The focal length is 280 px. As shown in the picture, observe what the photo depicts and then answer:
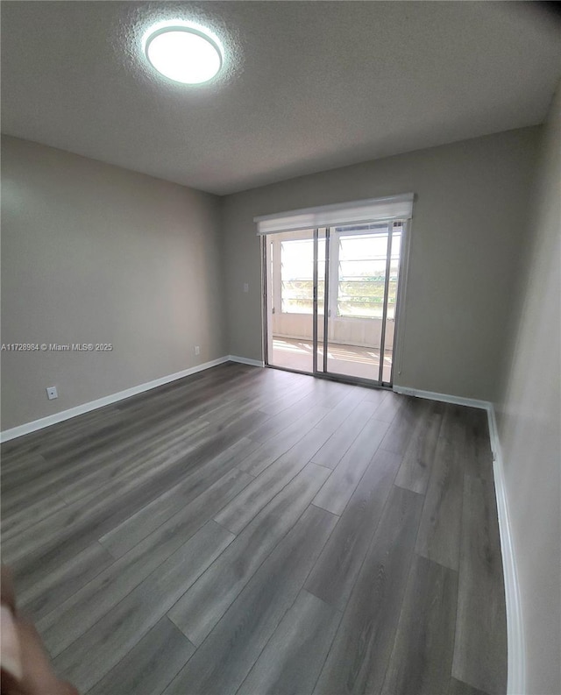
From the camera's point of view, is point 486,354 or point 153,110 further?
point 486,354

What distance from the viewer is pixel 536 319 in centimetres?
158

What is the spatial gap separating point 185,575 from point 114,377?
2.53 meters

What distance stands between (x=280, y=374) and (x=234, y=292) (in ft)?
5.02

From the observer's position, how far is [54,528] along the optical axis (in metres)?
1.62

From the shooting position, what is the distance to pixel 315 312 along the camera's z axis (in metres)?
3.82

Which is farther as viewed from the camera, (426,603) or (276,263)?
(276,263)

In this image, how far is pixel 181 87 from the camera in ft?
5.72

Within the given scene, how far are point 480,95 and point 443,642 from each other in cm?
304

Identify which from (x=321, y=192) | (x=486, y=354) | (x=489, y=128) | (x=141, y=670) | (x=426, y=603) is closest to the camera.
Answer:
(x=141, y=670)

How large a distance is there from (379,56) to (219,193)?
3.02 meters

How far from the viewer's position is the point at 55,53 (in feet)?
4.85

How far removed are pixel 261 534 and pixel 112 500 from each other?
100 centimetres

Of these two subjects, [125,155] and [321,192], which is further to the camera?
[321,192]

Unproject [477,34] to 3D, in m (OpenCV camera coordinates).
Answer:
(0.98, -1.56, 1.41)

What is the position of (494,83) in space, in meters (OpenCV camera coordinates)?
(1.35, -1.66, 1.78)

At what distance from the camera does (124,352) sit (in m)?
3.33

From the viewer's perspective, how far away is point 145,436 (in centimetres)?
253

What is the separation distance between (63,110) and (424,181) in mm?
3080

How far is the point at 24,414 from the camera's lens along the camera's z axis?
2594 mm

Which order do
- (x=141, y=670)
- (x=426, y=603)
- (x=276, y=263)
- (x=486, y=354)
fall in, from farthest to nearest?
1. (x=276, y=263)
2. (x=486, y=354)
3. (x=426, y=603)
4. (x=141, y=670)

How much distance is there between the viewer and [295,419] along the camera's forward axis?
9.21 feet

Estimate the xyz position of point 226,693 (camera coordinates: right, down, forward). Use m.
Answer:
(-0.18, 1.17, 0.96)
